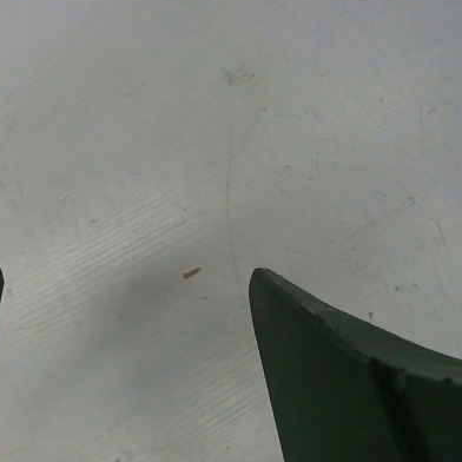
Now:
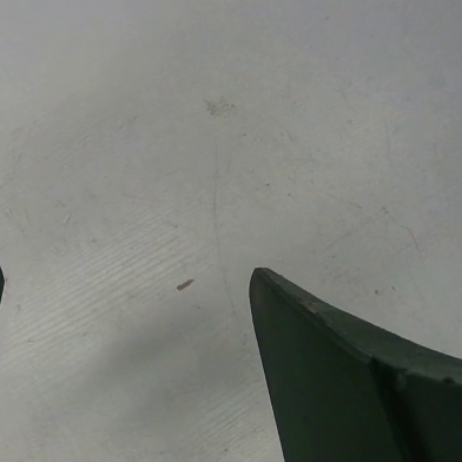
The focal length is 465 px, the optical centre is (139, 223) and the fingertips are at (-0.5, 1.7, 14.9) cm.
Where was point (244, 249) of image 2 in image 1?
[258, 236]
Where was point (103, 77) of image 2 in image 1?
[109, 36]
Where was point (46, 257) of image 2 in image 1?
[41, 237]
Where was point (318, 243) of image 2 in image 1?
[338, 233]
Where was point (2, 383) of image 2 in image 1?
out of view
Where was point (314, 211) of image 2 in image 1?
[335, 198]
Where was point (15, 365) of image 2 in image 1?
[6, 353]
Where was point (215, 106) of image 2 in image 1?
[233, 76]
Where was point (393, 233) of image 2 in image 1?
[418, 226]
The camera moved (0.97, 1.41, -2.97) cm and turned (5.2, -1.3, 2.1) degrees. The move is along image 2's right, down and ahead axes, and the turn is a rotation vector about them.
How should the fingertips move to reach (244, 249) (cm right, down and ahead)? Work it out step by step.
Same point in image 1: (258, 236)
Lens distortion: small
Corrected for the turn = (258, 236) rotated by (-5.2, 1.3, -2.1) degrees = (271, 274)
Disparity in x = 271 − 244 = 27 px
Pixels from centre = 271 − 139 = 132 px
Depth = (focal length × move right − pixels from centre × move ahead) / disparity = (465 × 0.97 − 132 × (-2.97)) / 27 = (451.05 − (-392.04)) / 27 = 843.09 / 27 = 31.2 cm
Right of the camera = (x − centre x) × depth / focal length = (244 − 139) × 31.2 / 465 = 7.0 cm
Down from the camera = (y − centre y) × depth / focal length = (249 − 223) × 31.2 / 465 = 1.7 cm
Offset = (right, down, depth) − fingertips = (7.0, 1.7, 31.2) − (-0.5, 1.7, 14.9) = (7.5, 0.0, 16.3) cm
Between the fingers? no
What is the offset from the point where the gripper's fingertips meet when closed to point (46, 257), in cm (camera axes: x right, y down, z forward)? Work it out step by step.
Same point in image 1: (41, 237)
Lens distortion: small
Corrected for the turn = (41, 237) rotated by (-5.2, 1.3, -2.1) degrees = (53, 283)
Disparity in y = 283 − 257 = 26 px
Pixels from centre = 283 − 223 = 60 px
Depth = (focal length × move down − pixels from centre × move ahead) / disparity = (465 × 1.41 − 60 × (-2.97)) / 26 = (655.65 − (-178.2)) / 26 = 833.85 / 26 = 32.1 cm
Right of the camera = (x − centre x) × depth / focal length = (46 − 139) × 32.1 / 465 = -6.4 cm
Down from the camera = (y − centre y) × depth / focal length = (257 − 223) × 32.1 / 465 = 2.3 cm
Offset = (right, down, depth) − fingertips = (-6.4, 2.3, 32.1) − (-0.5, 1.7, 14.9) = (-5.9, 0.6, 17.2) cm
Between the fingers? no
